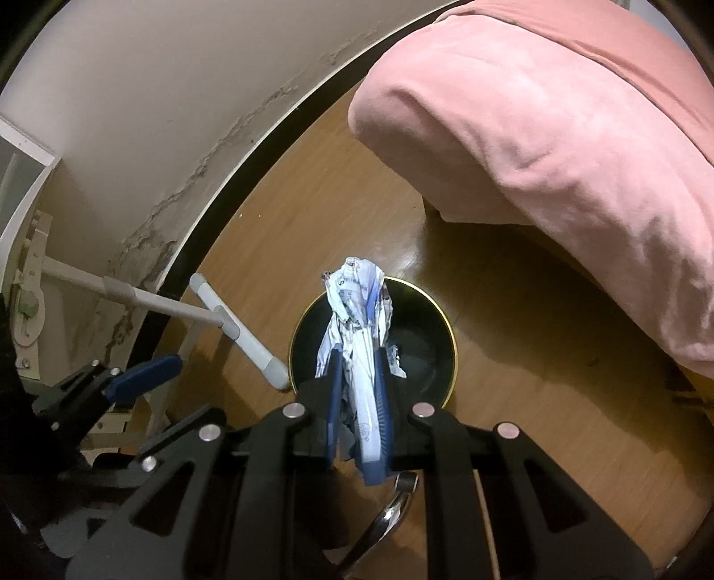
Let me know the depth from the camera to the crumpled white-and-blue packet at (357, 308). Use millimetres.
134 mm
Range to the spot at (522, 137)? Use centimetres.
18.9 cm
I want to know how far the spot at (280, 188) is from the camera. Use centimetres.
81.3 cm
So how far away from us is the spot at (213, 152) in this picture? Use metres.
0.671 m
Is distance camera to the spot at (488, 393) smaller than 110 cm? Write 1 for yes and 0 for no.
1
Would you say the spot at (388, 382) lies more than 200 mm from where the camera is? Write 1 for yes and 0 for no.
0
